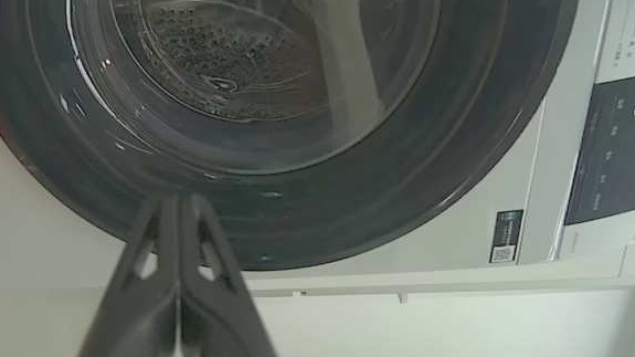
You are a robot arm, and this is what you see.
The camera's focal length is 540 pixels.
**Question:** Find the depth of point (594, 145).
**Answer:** 437 mm.

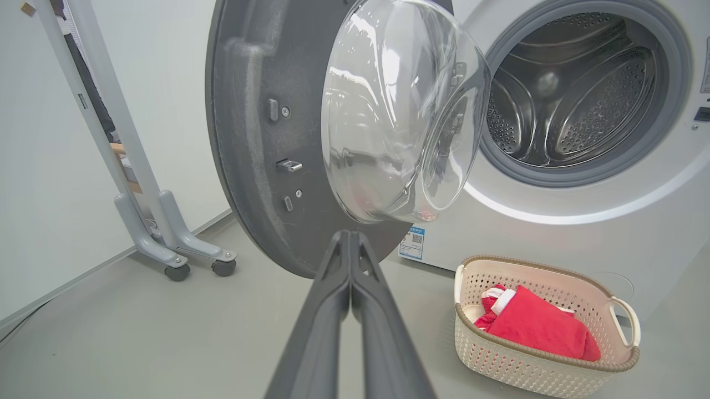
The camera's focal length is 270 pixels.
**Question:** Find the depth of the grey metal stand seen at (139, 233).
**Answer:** 801 mm.

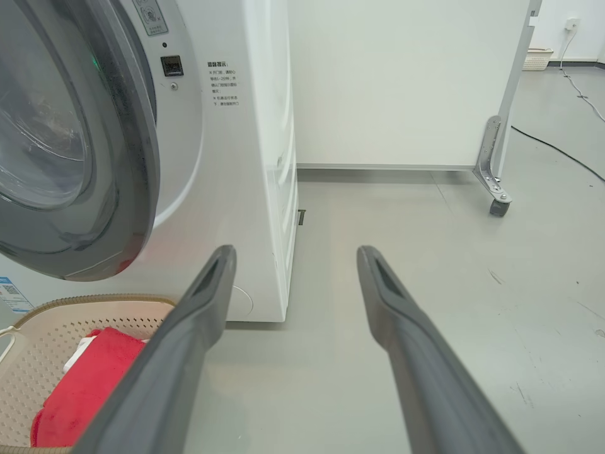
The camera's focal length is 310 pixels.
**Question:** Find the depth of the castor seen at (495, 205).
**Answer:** 855 mm.

